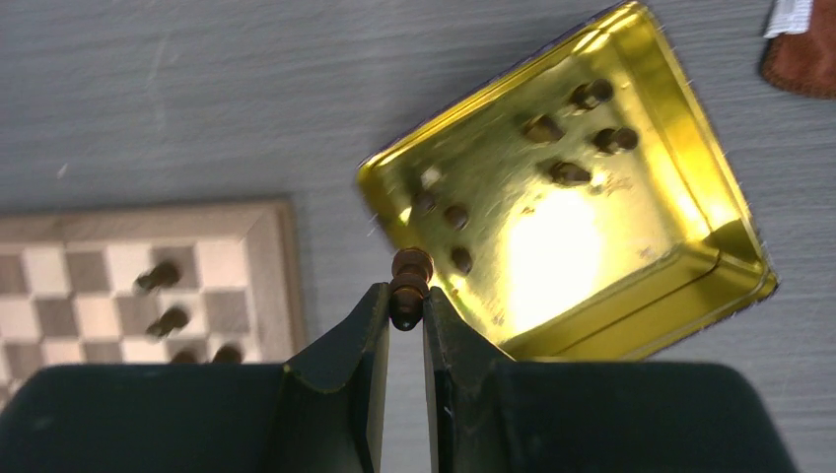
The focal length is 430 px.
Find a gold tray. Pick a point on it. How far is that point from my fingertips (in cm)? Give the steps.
Where the fingertips would meet: at (404, 293), depth: about 14.9 cm
Gold tray: at (582, 226), depth: about 27.0 cm
Forward = object depth - fingertip depth = 27.0 - 14.9 = 12.1 cm
Right of the fingertips: about 11.0 cm
Down from the fingertips: about -2.8 cm
Total distance = sqrt(forward^2 + right^2 + down^2) = sqrt(12.1^2 + 11.0^2 + (-2.8)^2) = 16.6 cm
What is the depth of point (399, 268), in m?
0.16
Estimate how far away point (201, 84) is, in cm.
27.2
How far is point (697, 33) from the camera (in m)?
0.25
